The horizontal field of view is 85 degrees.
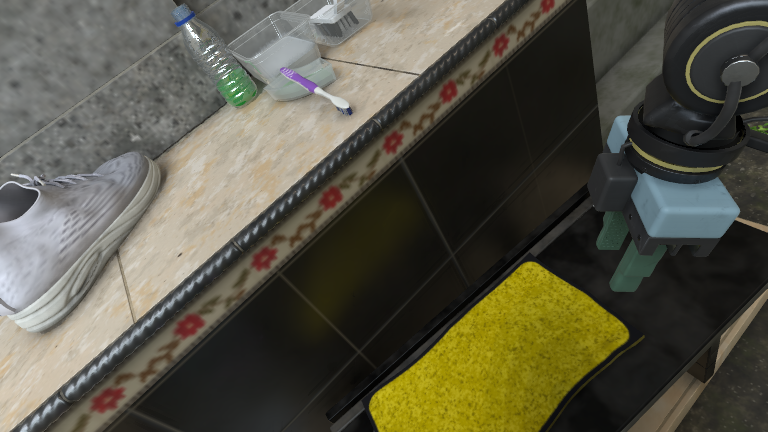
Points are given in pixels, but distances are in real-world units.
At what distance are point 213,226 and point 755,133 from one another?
1.569 ft

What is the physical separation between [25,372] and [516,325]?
1.774 ft

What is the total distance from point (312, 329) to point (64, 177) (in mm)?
367

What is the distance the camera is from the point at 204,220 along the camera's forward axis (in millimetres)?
486

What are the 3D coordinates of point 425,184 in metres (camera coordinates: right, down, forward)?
(0.055, -0.042, 0.562)

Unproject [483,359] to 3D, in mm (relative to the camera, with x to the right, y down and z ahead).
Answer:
(121, 175, 516)

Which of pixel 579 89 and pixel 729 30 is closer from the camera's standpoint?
pixel 729 30

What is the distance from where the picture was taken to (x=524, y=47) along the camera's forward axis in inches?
22.75

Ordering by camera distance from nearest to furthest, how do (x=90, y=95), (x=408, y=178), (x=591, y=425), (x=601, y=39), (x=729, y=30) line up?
(x=729, y=30) < (x=591, y=425) < (x=408, y=178) < (x=90, y=95) < (x=601, y=39)

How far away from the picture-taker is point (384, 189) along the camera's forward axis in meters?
0.524

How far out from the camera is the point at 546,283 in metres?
0.547

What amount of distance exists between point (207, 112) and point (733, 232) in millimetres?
762

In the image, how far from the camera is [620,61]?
102.4cm

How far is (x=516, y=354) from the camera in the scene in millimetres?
503

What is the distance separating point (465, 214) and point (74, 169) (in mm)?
588

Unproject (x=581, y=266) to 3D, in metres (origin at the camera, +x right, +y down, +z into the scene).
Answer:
(0.256, 0.065, 0.547)

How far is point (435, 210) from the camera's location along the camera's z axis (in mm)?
592

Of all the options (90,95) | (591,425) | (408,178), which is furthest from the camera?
(90,95)

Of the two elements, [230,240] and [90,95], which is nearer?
[230,240]

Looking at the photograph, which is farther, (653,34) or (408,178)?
(653,34)

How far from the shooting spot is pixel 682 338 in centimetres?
44.5

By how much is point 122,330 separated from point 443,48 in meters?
0.467

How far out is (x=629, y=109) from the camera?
935mm
